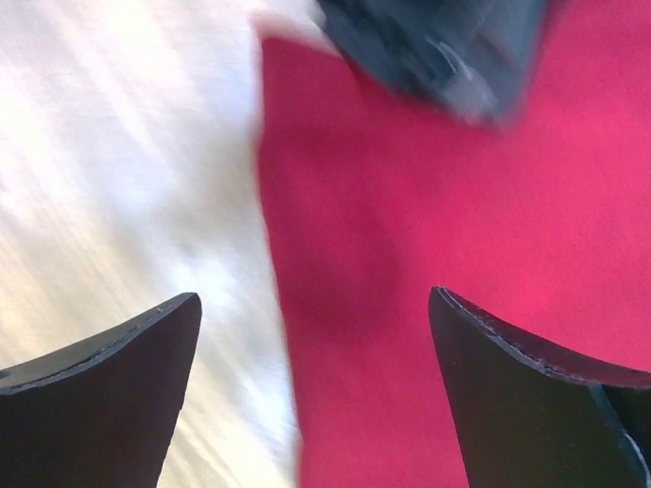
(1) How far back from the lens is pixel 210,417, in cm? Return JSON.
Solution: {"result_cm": 22.0}
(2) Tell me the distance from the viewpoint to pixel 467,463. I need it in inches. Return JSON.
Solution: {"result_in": 4.5}
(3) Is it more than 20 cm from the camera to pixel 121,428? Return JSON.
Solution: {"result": false}
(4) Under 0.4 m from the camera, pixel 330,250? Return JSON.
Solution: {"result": true}
